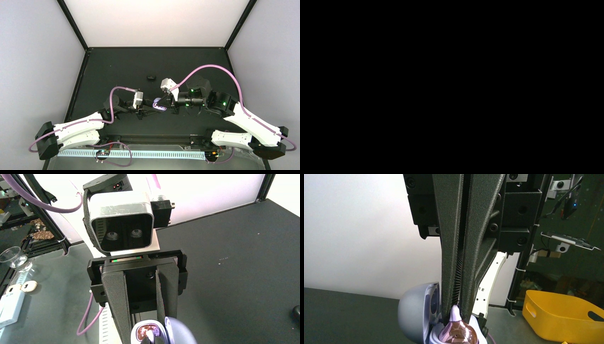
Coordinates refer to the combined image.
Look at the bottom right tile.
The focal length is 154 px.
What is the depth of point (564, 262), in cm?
266.0
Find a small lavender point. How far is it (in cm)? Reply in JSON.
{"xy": [455, 312], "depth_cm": 7.5}
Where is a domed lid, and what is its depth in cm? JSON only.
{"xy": [412, 315], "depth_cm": 7.0}
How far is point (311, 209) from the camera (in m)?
0.589
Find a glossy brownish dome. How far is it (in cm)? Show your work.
Location: (458, 334)
Edge pixels: (448, 323), (476, 336)
Size in the image = √((476 − 448)² + (336 − 323)²) = 31 px
Actual size ≈ 1.5 cm
Distance = focal length × actual size / size in the image = 154 × 1.5 / 31 = 7.5 cm
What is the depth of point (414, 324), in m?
0.069
